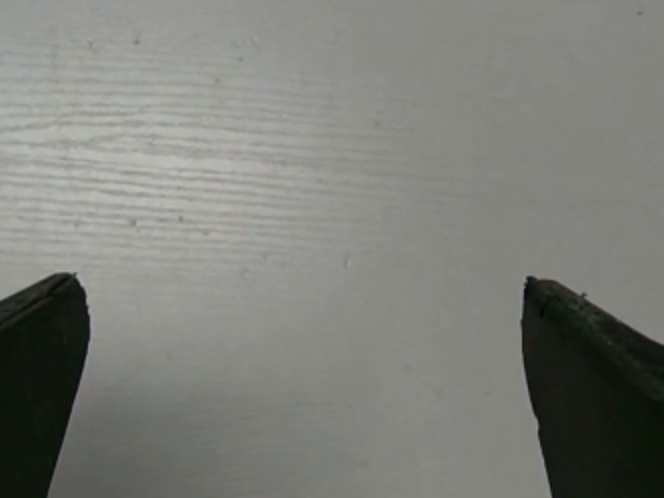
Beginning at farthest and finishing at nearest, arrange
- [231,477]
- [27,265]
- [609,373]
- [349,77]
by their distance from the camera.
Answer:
[349,77] → [231,477] → [27,265] → [609,373]

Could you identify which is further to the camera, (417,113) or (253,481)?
(417,113)

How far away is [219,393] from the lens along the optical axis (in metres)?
0.32

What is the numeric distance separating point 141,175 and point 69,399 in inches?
7.14

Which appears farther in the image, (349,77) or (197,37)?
(349,77)

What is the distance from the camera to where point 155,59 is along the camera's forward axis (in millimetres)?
314

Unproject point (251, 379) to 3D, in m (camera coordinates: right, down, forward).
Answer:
(-0.033, 0.052, 0.322)

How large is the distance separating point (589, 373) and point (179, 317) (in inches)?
8.81

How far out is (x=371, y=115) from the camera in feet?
1.13

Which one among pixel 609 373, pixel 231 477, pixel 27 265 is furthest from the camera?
pixel 231 477

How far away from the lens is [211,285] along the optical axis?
318 mm

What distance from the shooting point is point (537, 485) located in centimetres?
36.5

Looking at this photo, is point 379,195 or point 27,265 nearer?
point 27,265

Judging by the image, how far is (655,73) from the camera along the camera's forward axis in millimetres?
400

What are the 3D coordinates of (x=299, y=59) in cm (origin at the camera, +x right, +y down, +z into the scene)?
(-1.4, -8.2, 33.5)

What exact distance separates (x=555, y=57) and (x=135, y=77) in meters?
0.20

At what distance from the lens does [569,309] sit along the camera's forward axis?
0.12 meters

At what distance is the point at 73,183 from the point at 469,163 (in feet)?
0.57

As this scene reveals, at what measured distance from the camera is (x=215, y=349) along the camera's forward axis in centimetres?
31.8

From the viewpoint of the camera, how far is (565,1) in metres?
0.38

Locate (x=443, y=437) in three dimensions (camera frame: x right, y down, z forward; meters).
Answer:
(0.049, 0.082, 0.350)

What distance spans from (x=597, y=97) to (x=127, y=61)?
0.23 m

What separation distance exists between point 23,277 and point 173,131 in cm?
8.1
